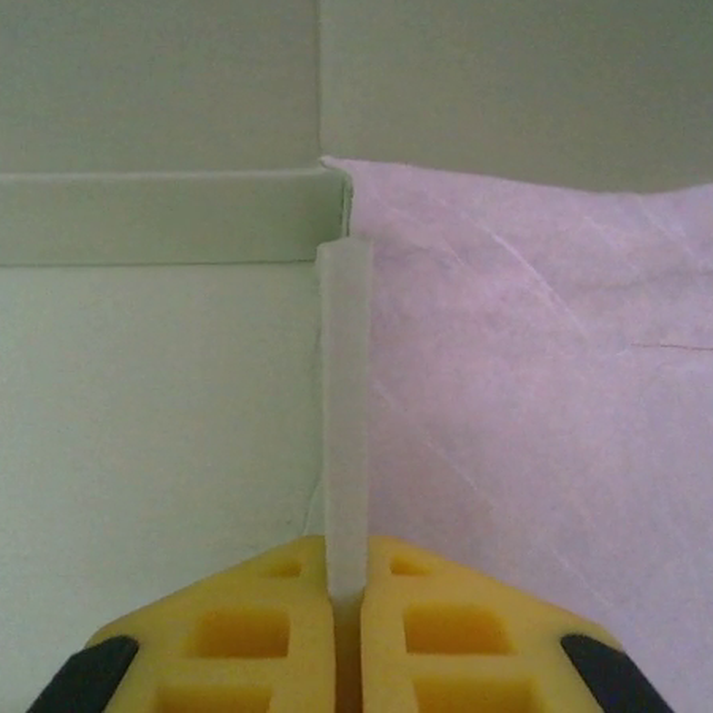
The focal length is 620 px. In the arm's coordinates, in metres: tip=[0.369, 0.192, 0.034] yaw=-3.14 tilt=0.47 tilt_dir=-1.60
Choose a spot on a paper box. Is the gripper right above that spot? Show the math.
Paper box: at (75, 428)
Where the gripper would land: (343, 524)
Gap right in the picture ≈ -0.052 m
Gap up in the picture ≈ 0.018 m
Picture right, in the arm's axes = (cos(yaw), sin(yaw)) = (cos(-3.14), sin(-3.14)) = (-1.000, -0.002)
Picture up, in the arm's axes = (-sin(yaw), cos(yaw)) = (0.002, -1.000)
Move = gap right · picture right + gap up · picture up = -0.052 · (-1.000, -0.002) + 0.018 · (0.002, -1.000) = (0.052, -0.018) m
Target = tip + move = (0.369, 0.192) + (0.052, -0.018) = (0.421, 0.174) m
Distance to move = √(0.052² + (-0.018)²) = 0.055 m
Lined up (within 0.02 m)? 0.055 ≥ 0.02, so no
